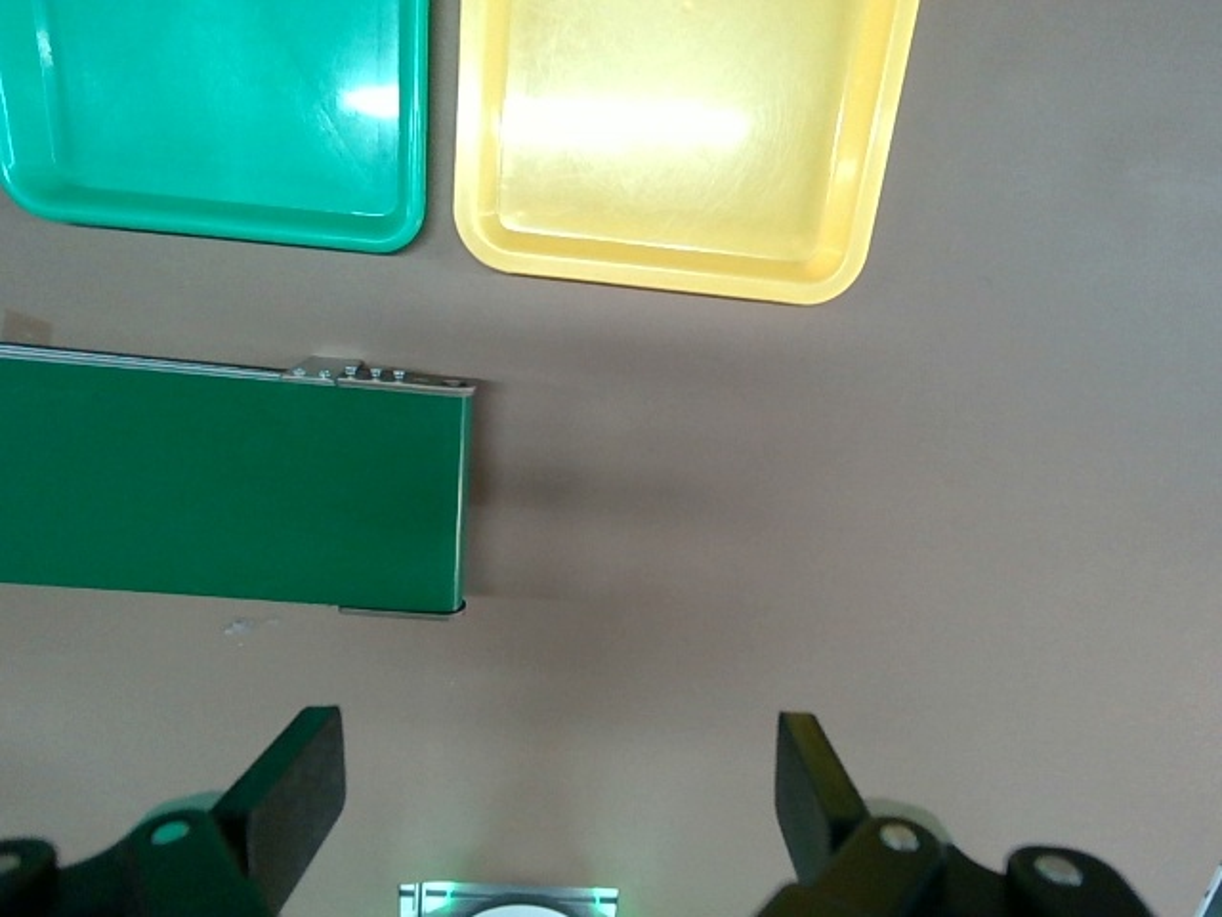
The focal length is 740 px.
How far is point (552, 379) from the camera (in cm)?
51.8
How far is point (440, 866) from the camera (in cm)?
65.5
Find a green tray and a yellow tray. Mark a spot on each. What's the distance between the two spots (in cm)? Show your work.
Green tray: at (235, 119), depth ≈ 45.6 cm
Yellow tray: at (669, 144), depth ≈ 47.3 cm
Difference across the image ≈ 27.1 cm
Depth difference = 47.3 − 45.6 = 1.7 cm
Total distance = √(difference across the image² + depth difference²) = √(27.1² + 1.7²) = 27.2 cm
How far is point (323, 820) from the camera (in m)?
0.142
